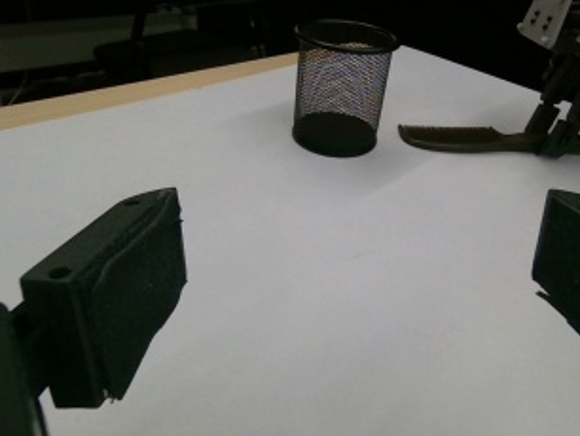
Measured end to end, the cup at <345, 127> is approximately 4.9 inches.
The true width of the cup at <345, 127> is 2.9 inches.
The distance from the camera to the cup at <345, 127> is 14.2 inches.
